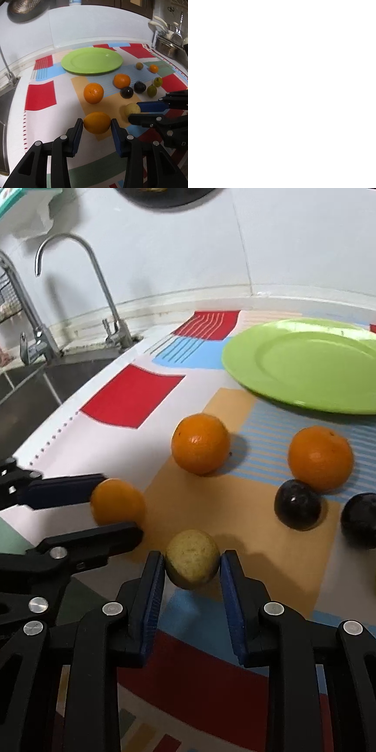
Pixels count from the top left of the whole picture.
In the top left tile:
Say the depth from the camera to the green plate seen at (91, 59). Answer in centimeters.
31.1

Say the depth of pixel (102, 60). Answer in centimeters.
30.4

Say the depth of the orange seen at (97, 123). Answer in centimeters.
10.6

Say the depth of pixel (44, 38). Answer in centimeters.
29.9

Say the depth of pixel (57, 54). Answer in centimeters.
35.7

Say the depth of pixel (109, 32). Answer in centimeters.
39.8

